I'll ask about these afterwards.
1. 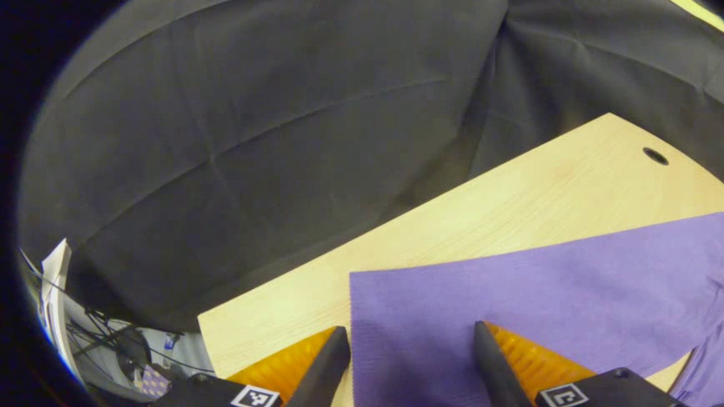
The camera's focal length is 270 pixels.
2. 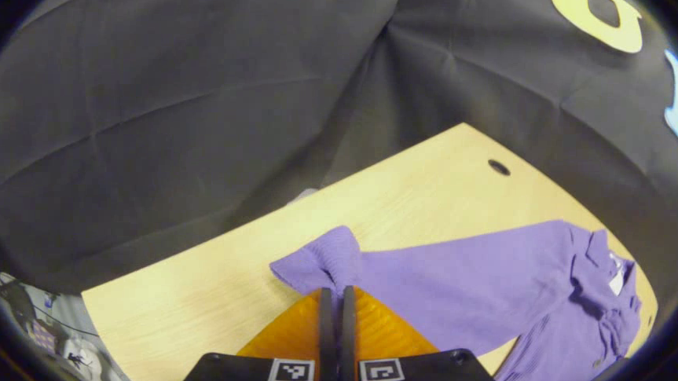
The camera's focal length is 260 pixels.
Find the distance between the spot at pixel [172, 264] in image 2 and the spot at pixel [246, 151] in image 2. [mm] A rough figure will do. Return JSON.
{"result_mm": 496}
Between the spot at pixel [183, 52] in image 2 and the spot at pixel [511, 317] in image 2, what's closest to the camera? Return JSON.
{"result": "spot at pixel [511, 317] in image 2"}
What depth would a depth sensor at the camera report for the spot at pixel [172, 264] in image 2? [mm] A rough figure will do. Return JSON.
{"result_mm": 182}
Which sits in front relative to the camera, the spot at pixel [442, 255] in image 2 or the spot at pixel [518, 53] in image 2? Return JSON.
{"result": "spot at pixel [442, 255] in image 2"}
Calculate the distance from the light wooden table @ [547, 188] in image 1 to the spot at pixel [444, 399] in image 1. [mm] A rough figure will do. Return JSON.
{"result_mm": 265}
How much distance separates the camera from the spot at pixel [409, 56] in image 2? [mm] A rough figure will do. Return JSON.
{"result_mm": 654}
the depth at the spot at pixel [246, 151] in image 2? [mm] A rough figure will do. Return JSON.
{"result_mm": 628}
